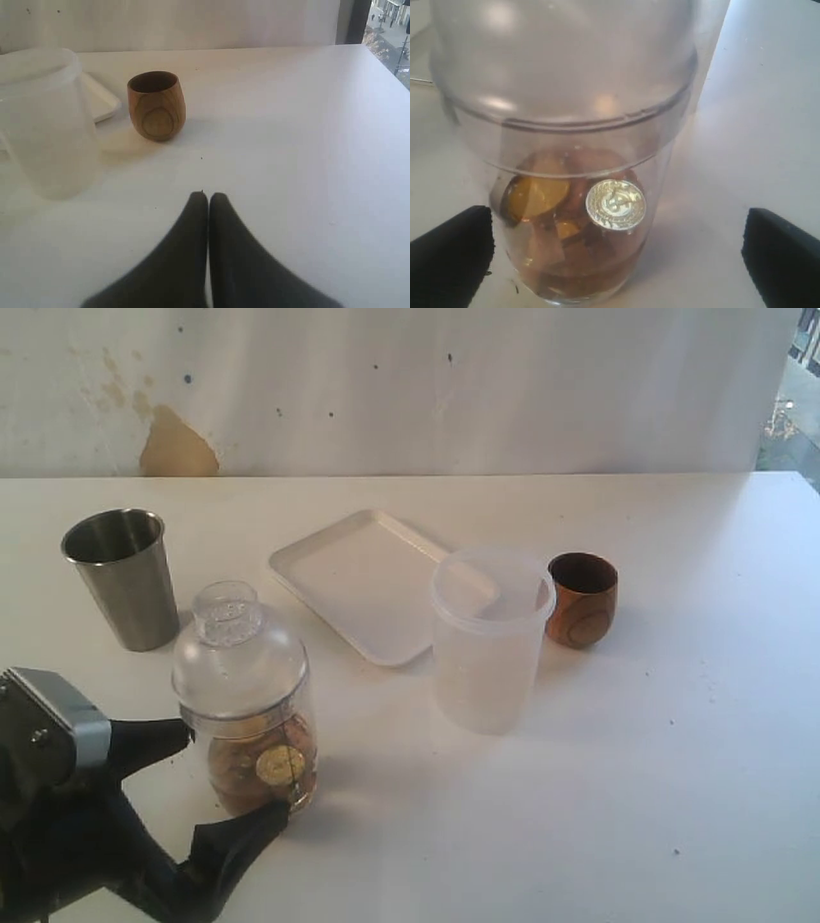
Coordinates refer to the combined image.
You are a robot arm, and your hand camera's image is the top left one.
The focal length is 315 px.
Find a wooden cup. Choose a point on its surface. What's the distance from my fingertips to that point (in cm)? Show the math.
Where the fingertips would meet: at (208, 227), depth ~ 12.0 cm
Wooden cup: at (157, 106), depth ~ 42.1 cm
Ahead = object depth - fingertip depth = 42.1 - 12.0 = 30.1 cm
Right of the fingertips ~ -6.4 cm
Down from the fingertips ~ -7.6 cm
Straight-line distance = sqrt(ahead**2 + right**2 + down**2) = sqrt(30.1**2 + (-6.4)**2 + (-7.6)**2) = 31.7 cm
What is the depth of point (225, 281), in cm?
6.4
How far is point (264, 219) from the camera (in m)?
0.335
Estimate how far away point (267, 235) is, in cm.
31.8
